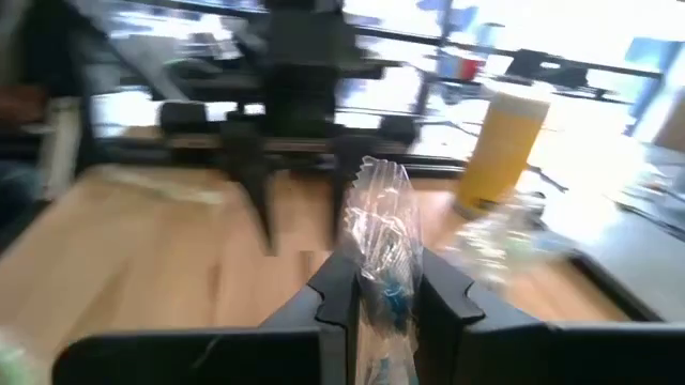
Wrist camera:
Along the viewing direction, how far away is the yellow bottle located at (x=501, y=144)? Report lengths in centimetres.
52.1
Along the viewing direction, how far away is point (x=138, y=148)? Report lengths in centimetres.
58.6
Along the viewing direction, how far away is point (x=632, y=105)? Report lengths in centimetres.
416.8
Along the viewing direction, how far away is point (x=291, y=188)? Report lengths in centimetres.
58.4
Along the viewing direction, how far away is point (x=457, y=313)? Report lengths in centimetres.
6.2
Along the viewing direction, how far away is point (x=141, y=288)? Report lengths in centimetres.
35.8
